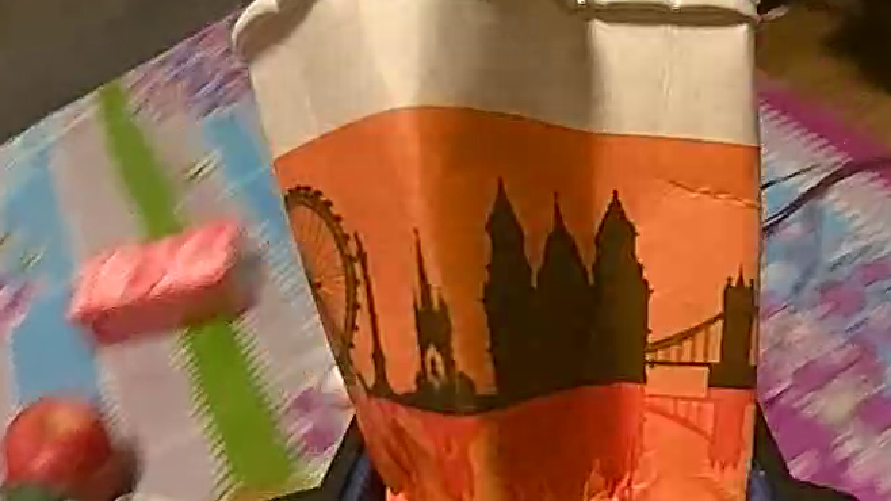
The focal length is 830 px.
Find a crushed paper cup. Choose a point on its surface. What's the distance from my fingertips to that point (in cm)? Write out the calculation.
Where the fingertips would meet: pixel (556, 443), depth: about 13.1 cm
Crushed paper cup: pixel (517, 159), depth: about 8.8 cm
Ahead = object depth - fingertip depth = 8.8 - 13.1 = -4.3 cm
Right of the fingertips: about -0.4 cm
Down from the fingertips: about -4.2 cm
Total distance = sqrt(ahead^2 + right^2 + down^2) = sqrt((-4.3)^2 + (-0.4)^2 + (-4.2)^2) = 6.0 cm
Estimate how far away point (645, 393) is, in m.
0.097
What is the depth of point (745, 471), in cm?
9.6
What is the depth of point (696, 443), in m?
0.097
